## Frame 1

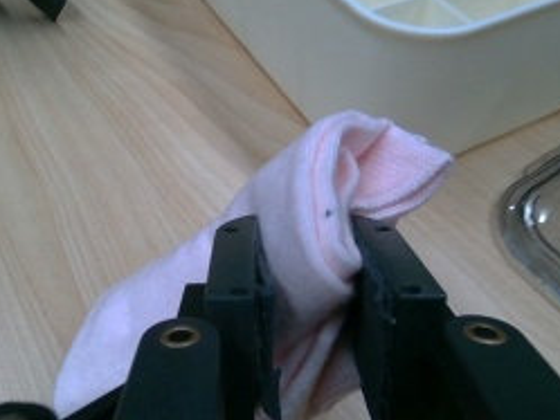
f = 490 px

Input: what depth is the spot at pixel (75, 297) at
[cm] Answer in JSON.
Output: {"value_cm": 17.7}
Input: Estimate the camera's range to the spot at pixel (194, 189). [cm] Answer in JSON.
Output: {"value_cm": 21.0}
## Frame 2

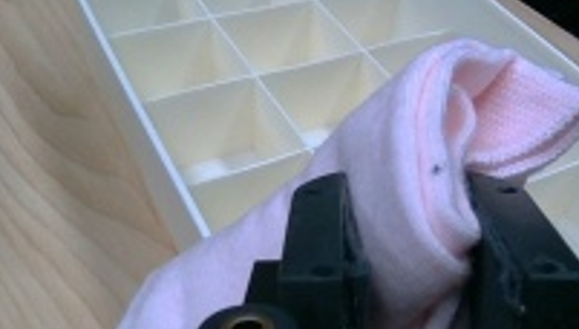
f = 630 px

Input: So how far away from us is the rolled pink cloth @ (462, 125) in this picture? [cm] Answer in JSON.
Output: {"value_cm": 9.7}
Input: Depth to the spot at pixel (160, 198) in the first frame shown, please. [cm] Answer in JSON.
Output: {"value_cm": 20.6}
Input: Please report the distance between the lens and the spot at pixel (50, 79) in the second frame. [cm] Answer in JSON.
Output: {"value_cm": 38.2}
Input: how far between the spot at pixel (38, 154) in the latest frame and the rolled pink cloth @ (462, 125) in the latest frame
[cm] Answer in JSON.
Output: {"value_cm": 28.6}
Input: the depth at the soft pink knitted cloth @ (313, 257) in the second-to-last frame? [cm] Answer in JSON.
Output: {"value_cm": 8.6}
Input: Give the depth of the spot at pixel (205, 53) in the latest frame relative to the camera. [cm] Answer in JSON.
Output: {"value_cm": 35.9}
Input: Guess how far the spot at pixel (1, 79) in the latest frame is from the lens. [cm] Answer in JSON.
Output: {"value_cm": 37.9}
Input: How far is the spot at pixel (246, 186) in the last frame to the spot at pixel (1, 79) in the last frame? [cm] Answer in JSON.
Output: {"value_cm": 18.9}
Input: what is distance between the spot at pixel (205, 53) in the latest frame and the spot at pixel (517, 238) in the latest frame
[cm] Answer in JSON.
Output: {"value_cm": 30.0}
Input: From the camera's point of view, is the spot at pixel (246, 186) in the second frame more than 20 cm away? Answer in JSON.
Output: {"value": true}
